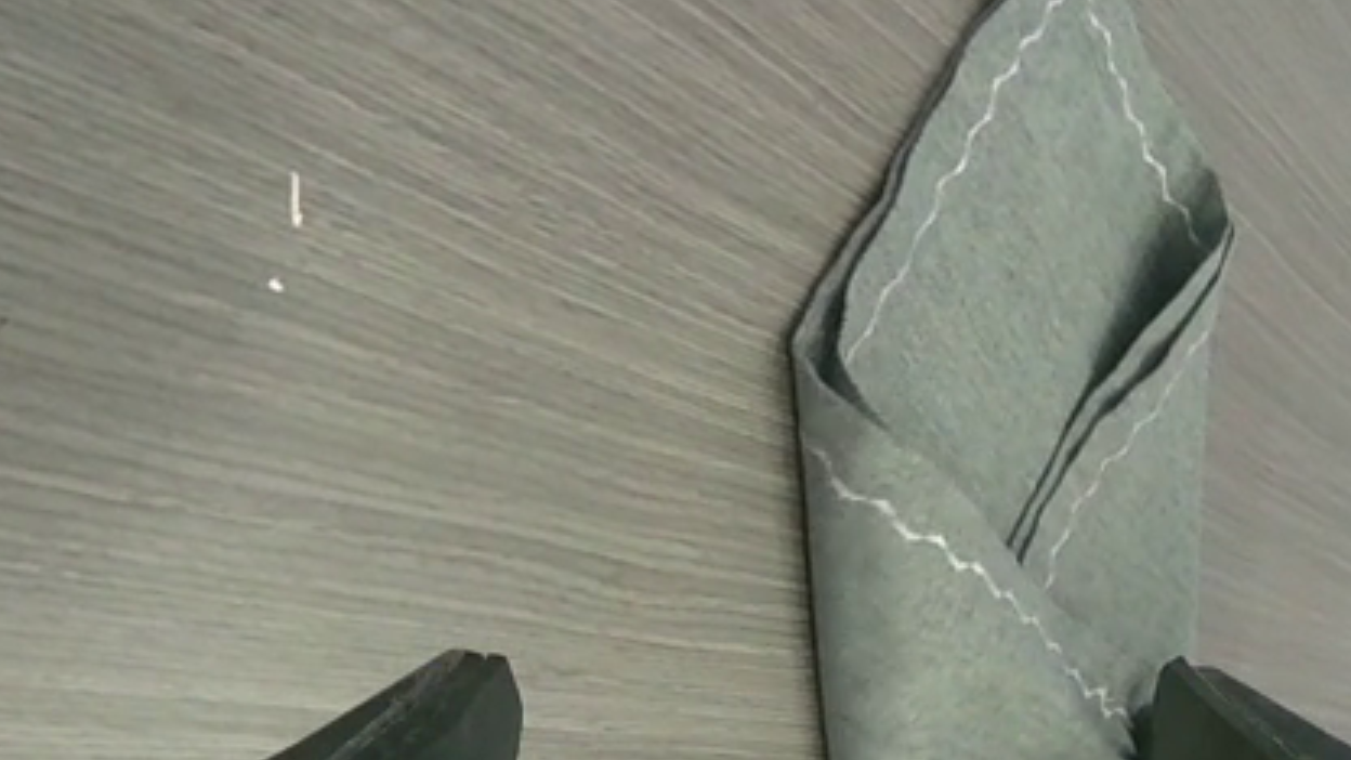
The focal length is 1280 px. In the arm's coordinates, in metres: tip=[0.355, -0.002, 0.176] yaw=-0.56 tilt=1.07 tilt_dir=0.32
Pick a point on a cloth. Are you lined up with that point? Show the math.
Cloth: pixel (1005, 332)
Spot straight below the gripper: (218, 537)
Gap right in the image ≈ 0.272 m
Gap up in the image ≈ 0.042 m
Image right, in the arm's axes = (cos(yaw), sin(yaw)) = (cos(-0.56), sin(-0.56)) = (0.847, -0.531)
Image up, in the arm's axes = (-sin(yaw), cos(yaw)) = (0.531, 0.847)
Move = gap right * image right + gap up * image up = 0.272 * (0.847, -0.531) + 0.042 * (0.531, 0.847) = (0.253, -0.109) m
Goal = tip + move = (0.355, -0.002) + (0.253, -0.109) = (0.608, -0.111) m
Length of the move = sqrt(0.253^2 + (-0.109)^2) = 0.275 m
Lined up (within 0.02 m)? 0.275 >= 0.02, so no
